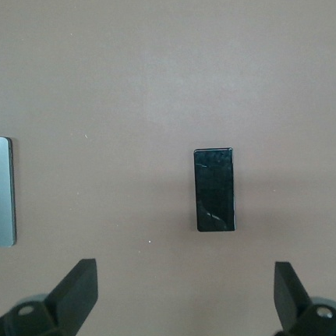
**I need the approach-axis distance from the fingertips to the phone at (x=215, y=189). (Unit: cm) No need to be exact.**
Roughly 39 cm

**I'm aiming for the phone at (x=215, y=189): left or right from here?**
Right

